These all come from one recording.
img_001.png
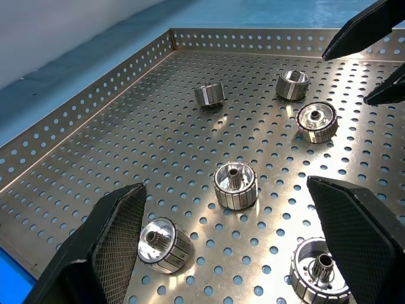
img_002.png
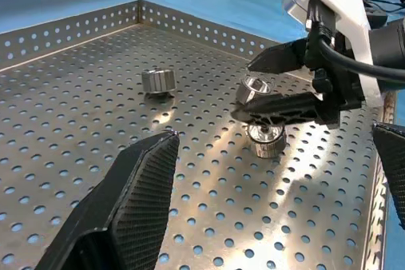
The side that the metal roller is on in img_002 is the right.
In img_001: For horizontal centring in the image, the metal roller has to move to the left.
